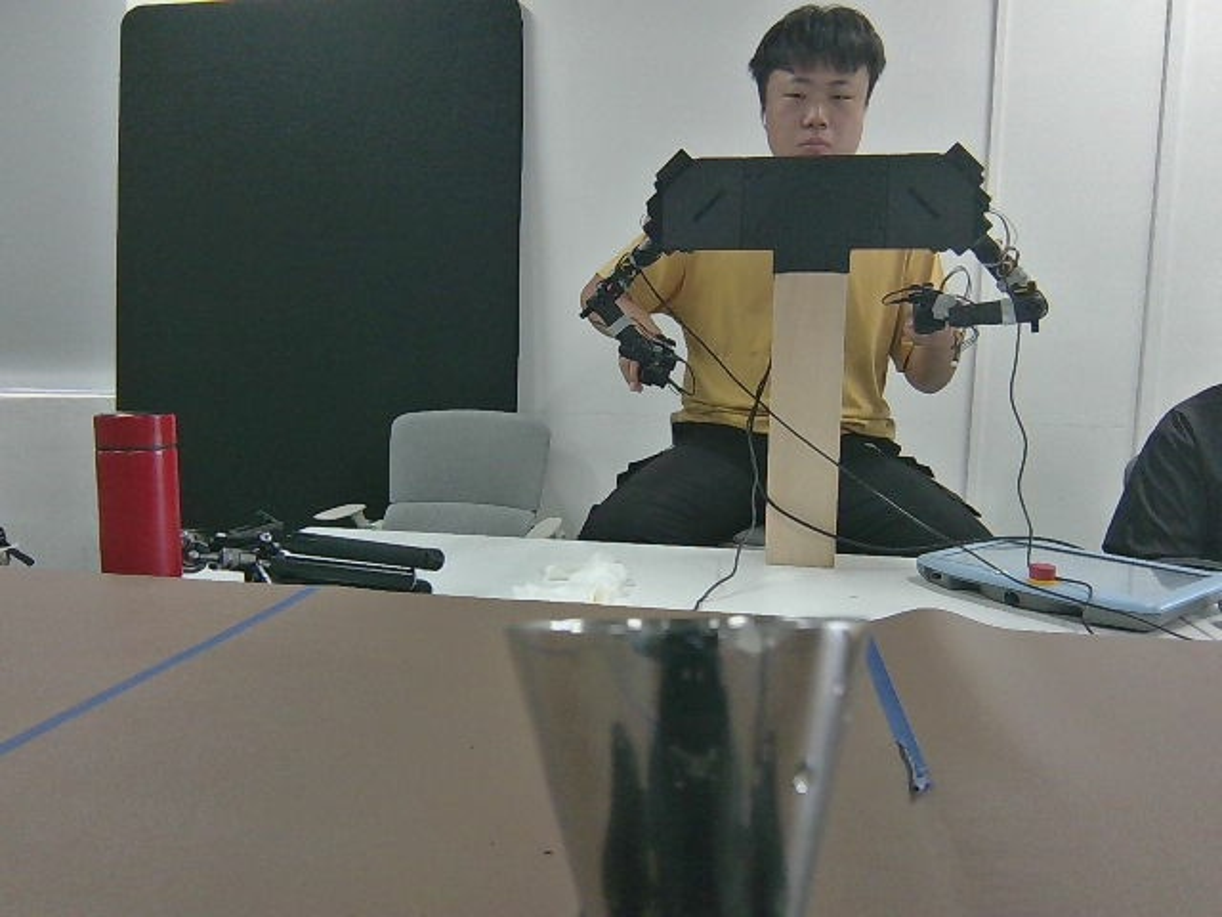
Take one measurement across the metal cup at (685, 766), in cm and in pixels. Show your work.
Physical size ≈ 6.5 cm
Edge pixels: (545, 766), (833, 766)
Apparent size = 833 - 545 = 288 px
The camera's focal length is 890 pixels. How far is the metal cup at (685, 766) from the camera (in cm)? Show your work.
Distance = focal length · physical size / apparent size = 890 · 6.5 / 288 = 20.1 cm
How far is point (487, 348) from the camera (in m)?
2.445
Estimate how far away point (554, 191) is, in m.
2.462
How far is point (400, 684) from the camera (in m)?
0.484
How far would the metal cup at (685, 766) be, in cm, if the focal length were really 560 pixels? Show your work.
Distance = focal length · physical size / apparent size = 560 · 6.5 / 288 = 12.6 cm
